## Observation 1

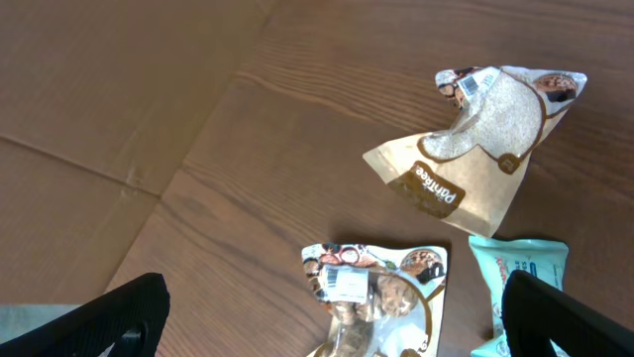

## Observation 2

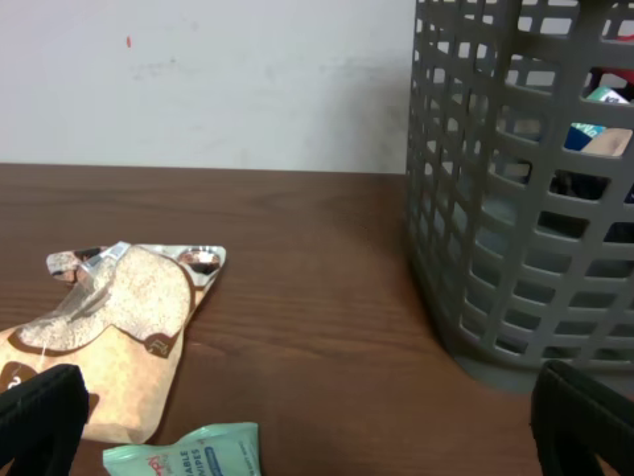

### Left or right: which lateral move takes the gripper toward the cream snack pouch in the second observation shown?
left

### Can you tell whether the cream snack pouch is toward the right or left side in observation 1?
right

